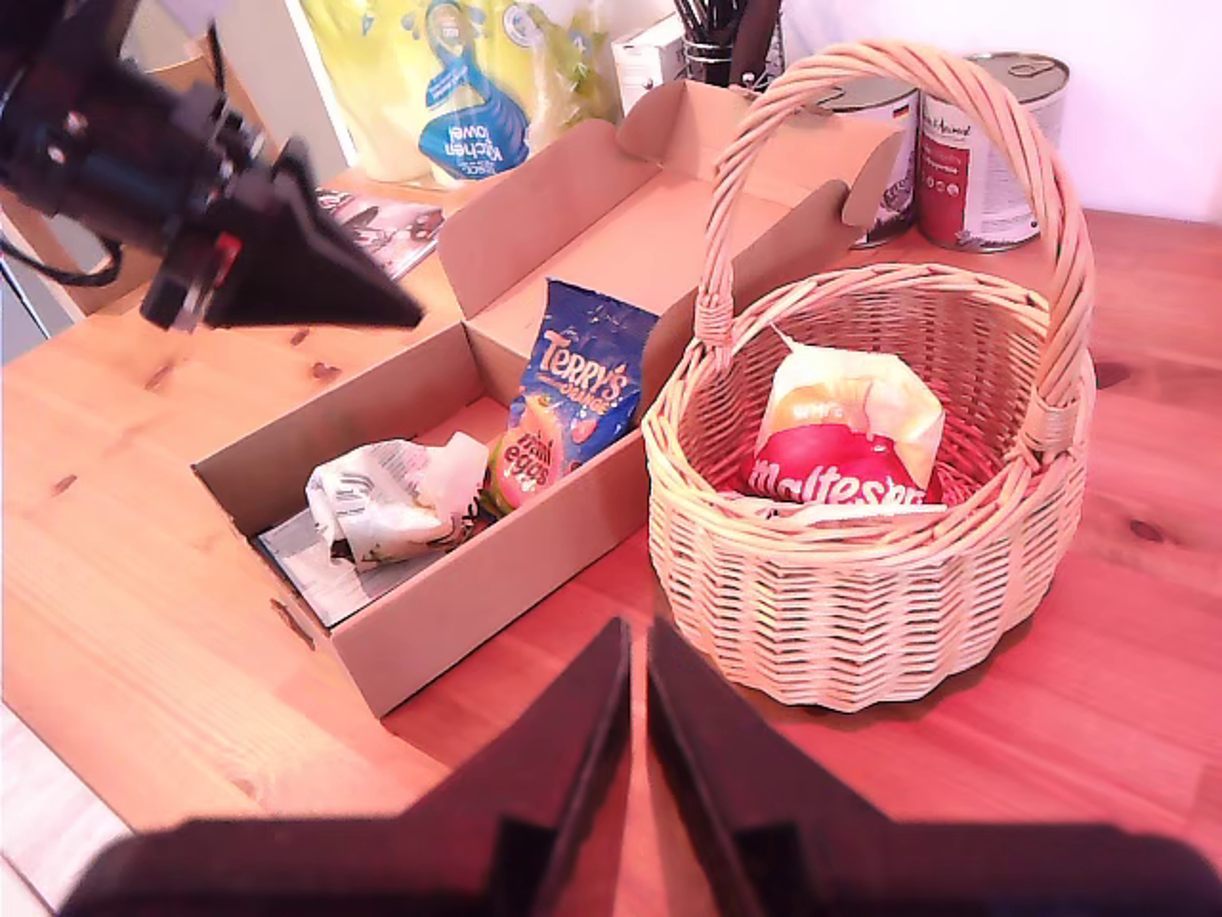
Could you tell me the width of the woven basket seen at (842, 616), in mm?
I'd estimate 175 mm.
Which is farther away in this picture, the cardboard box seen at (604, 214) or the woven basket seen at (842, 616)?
The more distant is the cardboard box.
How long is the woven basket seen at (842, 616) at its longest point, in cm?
It's about 25.7 cm long.
